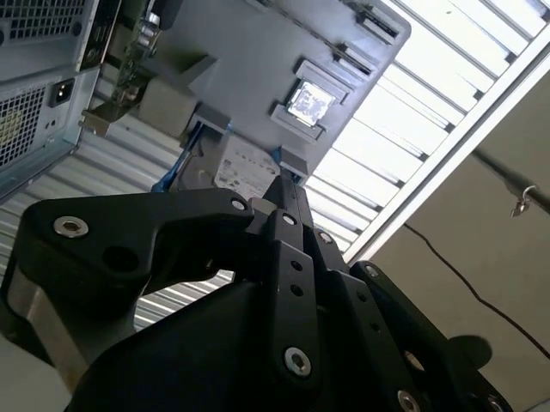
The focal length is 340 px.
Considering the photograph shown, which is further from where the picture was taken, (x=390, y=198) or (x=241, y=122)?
(x=390, y=198)

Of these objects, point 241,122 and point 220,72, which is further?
point 241,122

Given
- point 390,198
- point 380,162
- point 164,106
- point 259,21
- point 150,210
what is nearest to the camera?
point 150,210

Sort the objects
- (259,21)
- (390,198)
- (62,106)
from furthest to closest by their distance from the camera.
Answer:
1. (390,198)
2. (62,106)
3. (259,21)

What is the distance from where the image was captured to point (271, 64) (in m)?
0.32

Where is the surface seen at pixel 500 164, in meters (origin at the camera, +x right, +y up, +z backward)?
(0.371, 0.068, -0.552)

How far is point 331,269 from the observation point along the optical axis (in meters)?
0.11

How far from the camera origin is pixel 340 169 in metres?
0.39

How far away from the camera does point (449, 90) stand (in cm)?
33.9

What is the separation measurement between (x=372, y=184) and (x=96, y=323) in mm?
364

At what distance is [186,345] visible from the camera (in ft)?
0.21

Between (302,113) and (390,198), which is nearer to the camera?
(302,113)

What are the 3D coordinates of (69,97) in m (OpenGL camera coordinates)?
(-0.194, 0.102, -0.318)

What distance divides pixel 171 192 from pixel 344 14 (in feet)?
0.89

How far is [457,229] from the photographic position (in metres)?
1.43

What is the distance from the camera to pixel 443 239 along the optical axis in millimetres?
1453

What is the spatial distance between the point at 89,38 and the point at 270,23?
0.493ft

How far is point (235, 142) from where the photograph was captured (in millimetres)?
333

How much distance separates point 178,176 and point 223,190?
0.14 m

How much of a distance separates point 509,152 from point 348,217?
111.9 centimetres

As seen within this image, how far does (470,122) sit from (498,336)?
190.9 centimetres

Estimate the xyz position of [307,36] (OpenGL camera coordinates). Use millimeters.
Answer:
(30, 153, -305)

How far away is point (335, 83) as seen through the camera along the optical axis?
319 mm
